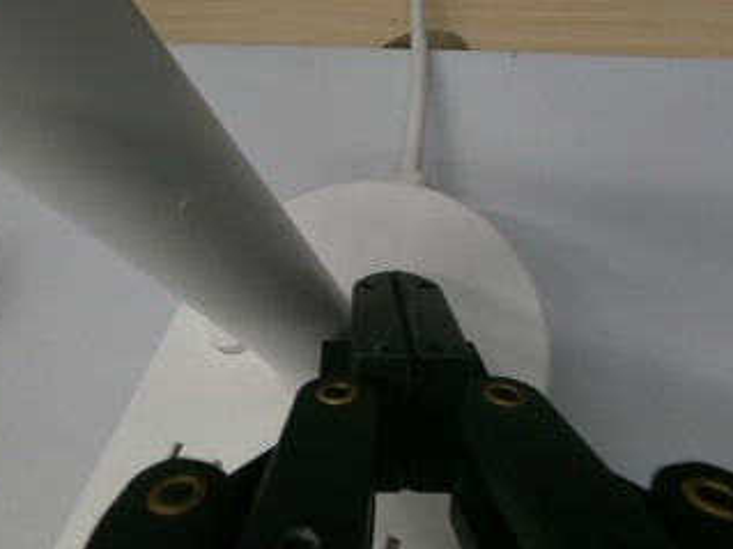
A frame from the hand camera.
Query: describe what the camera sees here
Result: A closed black gripper is in front of a white corded device with a round base and a thick slanted post, sitting on a pale surface with a wood-look strip behind it.
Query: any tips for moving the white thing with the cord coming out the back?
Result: Move it gently and leave enough slack so the cord doesn't get pulled.
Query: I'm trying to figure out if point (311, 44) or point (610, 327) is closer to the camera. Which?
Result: point (610, 327)
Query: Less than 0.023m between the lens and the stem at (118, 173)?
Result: No.
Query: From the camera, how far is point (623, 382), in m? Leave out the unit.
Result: 0.128
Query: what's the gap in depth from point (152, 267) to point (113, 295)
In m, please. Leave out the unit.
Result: 0.126
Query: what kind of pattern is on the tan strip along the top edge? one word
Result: woodgrain
